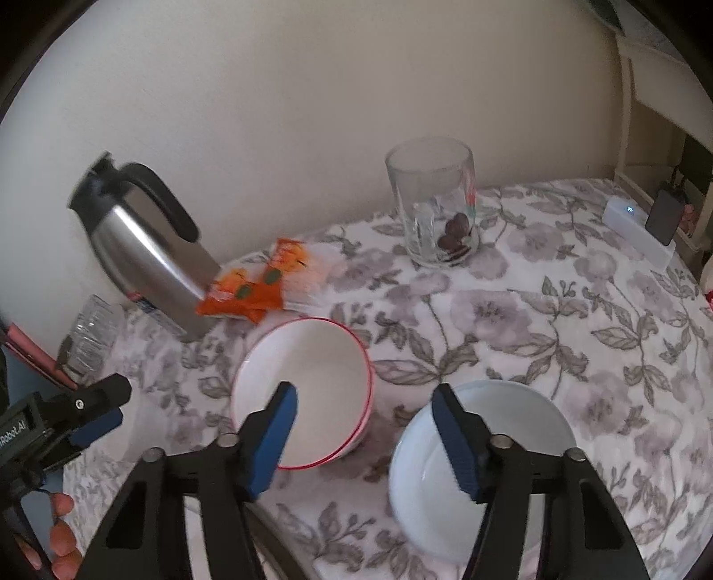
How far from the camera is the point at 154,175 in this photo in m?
0.194

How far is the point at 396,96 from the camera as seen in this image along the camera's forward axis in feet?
0.880

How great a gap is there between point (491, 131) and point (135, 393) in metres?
0.688

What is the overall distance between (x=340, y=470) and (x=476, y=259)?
24.4cm

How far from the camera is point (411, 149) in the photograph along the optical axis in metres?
0.232

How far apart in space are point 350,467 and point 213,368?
21.1 centimetres

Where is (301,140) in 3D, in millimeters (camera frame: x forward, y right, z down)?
(311, -82, -235)

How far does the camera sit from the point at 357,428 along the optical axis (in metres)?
0.155

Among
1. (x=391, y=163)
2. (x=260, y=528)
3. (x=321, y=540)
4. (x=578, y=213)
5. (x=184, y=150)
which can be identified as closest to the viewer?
(x=260, y=528)

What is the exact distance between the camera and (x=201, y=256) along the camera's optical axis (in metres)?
0.318

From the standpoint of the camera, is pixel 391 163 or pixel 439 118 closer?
pixel 391 163

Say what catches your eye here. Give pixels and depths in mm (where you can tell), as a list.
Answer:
- glass jar (435, 201)
- phone (664, 219)
- pale round bowl (434, 483): 162 mm

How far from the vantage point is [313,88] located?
0.835ft

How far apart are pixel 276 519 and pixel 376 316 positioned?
0.216 metres

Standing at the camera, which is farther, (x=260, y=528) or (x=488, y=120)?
(x=488, y=120)

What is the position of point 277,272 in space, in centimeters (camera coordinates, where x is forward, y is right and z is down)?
(29.2, -9.3, -4.7)

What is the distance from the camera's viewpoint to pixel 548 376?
7.26 inches

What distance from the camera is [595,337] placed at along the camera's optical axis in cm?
18.2
